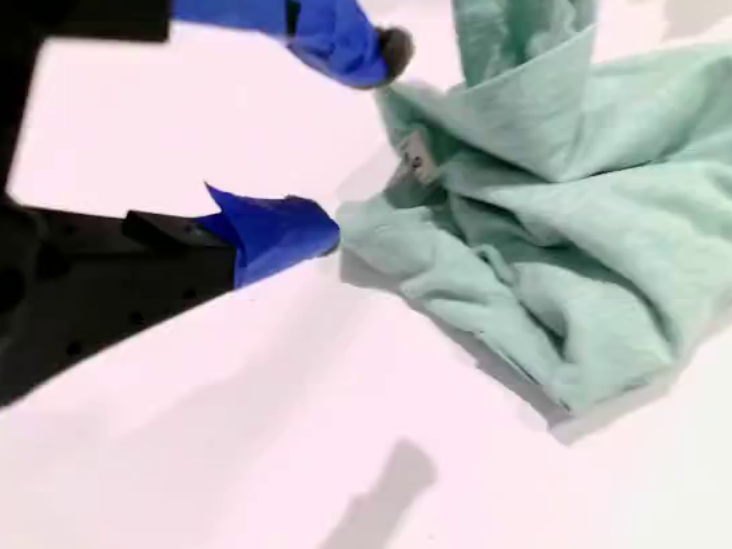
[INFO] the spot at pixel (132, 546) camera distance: 17.4 cm.
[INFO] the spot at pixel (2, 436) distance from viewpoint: 22.0 cm.
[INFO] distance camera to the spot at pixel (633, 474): 14.1 cm.
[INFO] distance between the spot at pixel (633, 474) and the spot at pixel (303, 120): 22.1 cm.
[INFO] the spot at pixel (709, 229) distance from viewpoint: 15.1 cm.
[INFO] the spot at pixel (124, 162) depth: 31.5 cm.
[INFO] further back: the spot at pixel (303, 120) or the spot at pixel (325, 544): The spot at pixel (303, 120).
